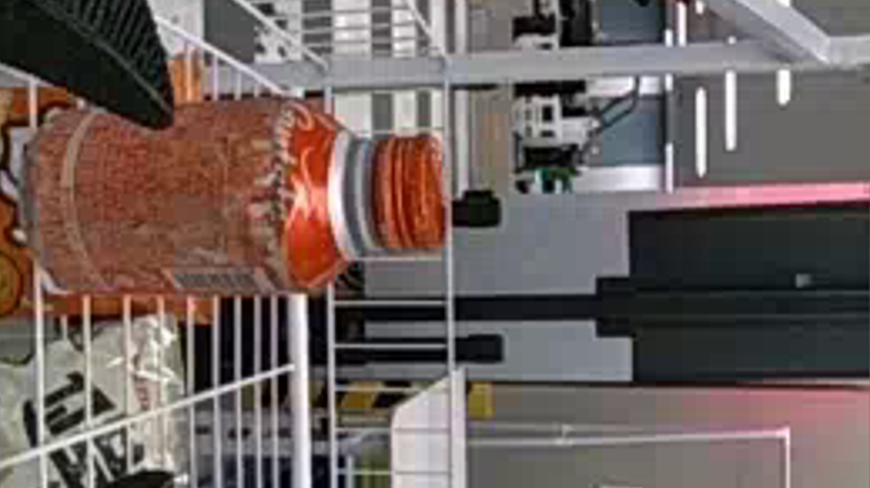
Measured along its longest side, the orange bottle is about 5.1 inches.
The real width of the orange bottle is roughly 2.3 inches.
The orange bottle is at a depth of 8.5 inches.
